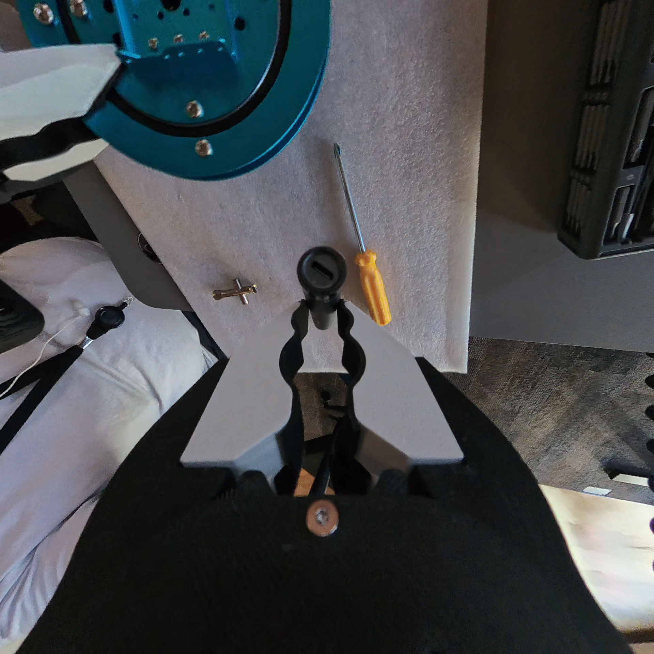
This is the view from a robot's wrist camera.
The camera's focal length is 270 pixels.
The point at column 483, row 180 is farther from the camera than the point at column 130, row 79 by 65 millimetres.
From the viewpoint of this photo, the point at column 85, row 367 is 355 millimetres away.
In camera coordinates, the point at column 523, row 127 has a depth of 159 millimetres.
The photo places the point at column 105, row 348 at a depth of 369 millimetres.
